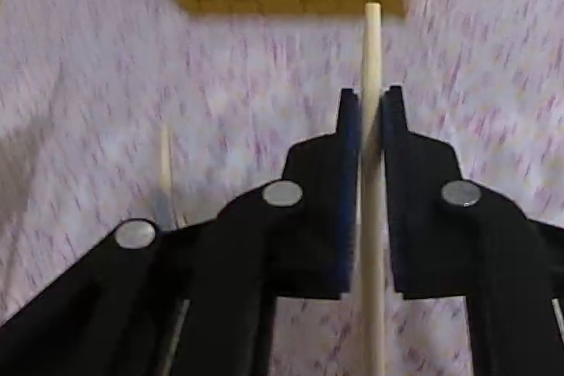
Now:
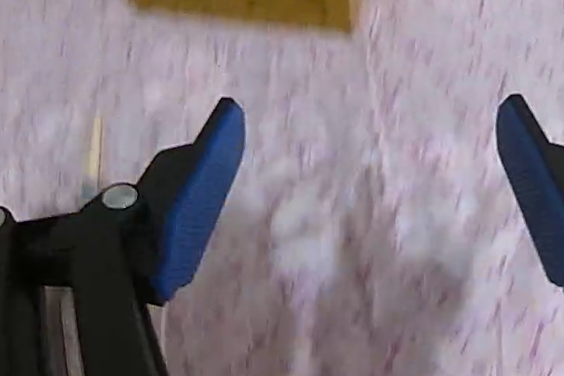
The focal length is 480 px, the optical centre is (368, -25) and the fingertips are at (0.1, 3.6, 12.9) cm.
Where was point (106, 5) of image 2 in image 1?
[159, 16]
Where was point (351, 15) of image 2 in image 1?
out of view
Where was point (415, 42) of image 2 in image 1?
[469, 18]
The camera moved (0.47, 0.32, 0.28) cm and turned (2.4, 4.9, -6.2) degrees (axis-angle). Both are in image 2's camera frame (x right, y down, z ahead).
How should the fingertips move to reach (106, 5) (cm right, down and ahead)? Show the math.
Match in image 1: (159, 16)
Lens distortion: too large to triangulate
Estimated depth ~ 30.5 cm
Right of the camera ~ -18.6 cm
Down from the camera ~ 2.2 cm
From the fingertips = (right, down, depth) - fingertips = (-18.6, 2.2, 30.5) - (0.1, 3.6, 12.9) = (-18.7, -1.4, 17.6) cm
Is that point where the fingertips would close? no
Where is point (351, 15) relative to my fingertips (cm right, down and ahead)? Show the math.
Match in image 1: out of view, so can't triangulate
Estimated depth ~ 27.4 cm
Right of the camera = (x - centre x) * depth / focal length = (351 - 368) * 27.4 / 480 = -1.0 cm
Down from the camera = (y - centre y) * depth / focal length = (15 - (-25)) * 27.4 / 480 = 2.3 cm
From the fingertips = (right, down, depth) - fingertips = (-1.0, 2.3, 27.4) - (0.1, 3.6, 12.9) = (-1.1, -1.3, 14.5) cm
Is that point where the fingertips would close? no
